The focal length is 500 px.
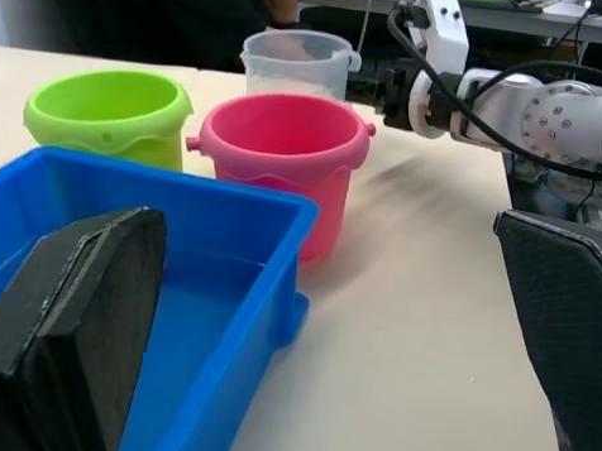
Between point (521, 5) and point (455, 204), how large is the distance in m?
0.81

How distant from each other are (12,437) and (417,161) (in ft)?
1.57

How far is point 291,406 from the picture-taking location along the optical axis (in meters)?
0.27

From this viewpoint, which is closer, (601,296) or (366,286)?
(601,296)

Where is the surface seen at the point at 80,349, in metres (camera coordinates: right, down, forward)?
(-0.026, 0.015, 0.058)

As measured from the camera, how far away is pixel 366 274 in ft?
1.19

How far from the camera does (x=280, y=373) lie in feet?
0.93

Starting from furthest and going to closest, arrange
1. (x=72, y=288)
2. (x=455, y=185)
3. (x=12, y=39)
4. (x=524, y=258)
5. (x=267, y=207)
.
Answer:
(x=12, y=39)
(x=455, y=185)
(x=267, y=207)
(x=524, y=258)
(x=72, y=288)

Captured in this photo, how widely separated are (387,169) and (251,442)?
1.014ft

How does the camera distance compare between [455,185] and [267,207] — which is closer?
[267,207]

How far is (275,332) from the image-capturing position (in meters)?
0.28

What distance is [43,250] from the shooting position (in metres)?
0.07

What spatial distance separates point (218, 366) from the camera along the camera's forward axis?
0.19m

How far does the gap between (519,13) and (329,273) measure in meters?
0.94

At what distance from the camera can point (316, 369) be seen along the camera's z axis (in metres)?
0.29

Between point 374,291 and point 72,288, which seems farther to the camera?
point 374,291

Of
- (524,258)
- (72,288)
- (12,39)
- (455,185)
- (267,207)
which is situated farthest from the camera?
(12,39)

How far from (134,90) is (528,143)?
31.4cm

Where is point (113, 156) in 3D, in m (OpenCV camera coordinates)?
(-0.127, -0.047, 0.337)

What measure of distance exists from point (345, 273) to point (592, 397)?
29.1 centimetres

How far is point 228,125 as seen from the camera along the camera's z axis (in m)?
0.36

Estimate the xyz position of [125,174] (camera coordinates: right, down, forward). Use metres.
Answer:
(-0.112, -0.032, 0.320)

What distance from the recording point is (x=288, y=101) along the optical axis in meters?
0.38
